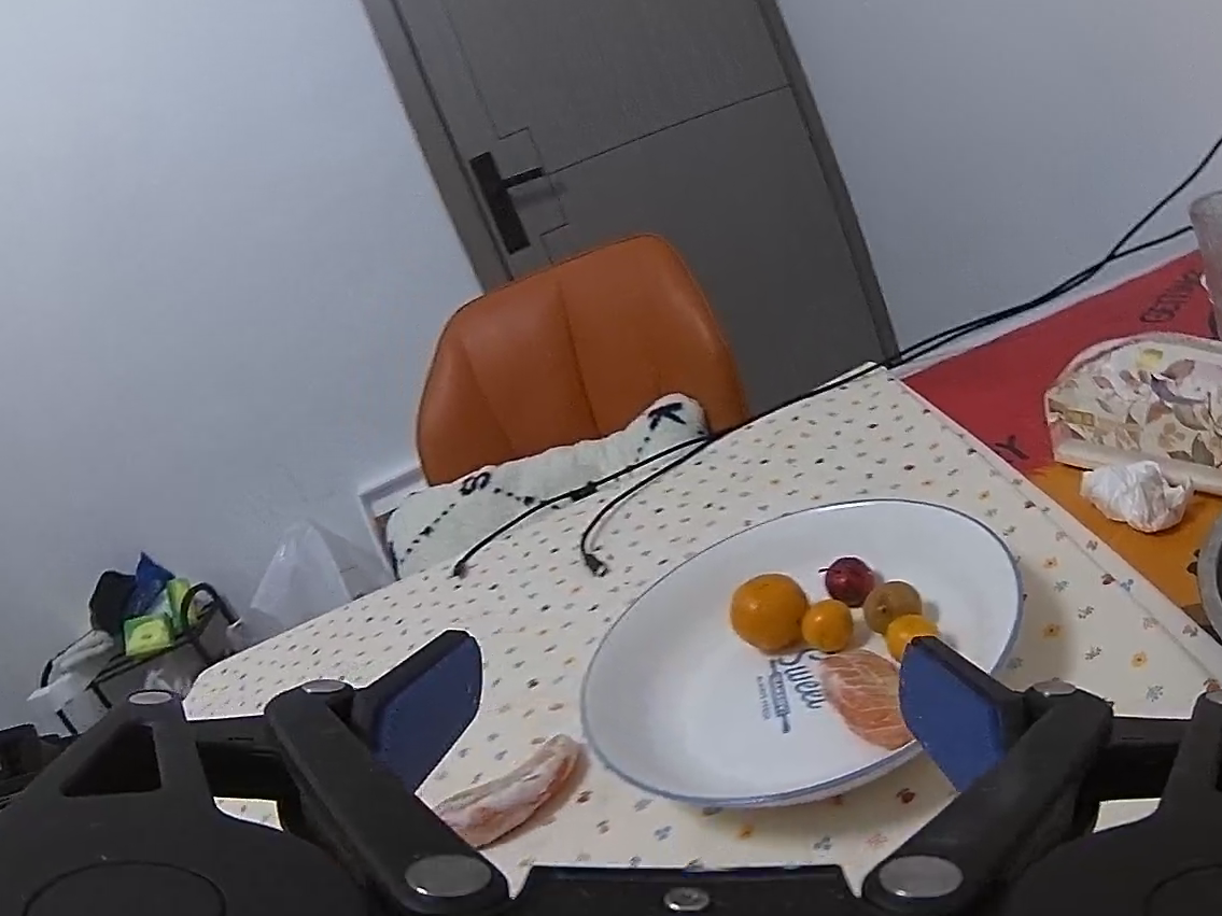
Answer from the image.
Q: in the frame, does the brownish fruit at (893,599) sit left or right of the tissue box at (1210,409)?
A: left
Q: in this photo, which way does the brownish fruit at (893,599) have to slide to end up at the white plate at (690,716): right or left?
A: left
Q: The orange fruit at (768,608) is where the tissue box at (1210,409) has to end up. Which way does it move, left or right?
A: left
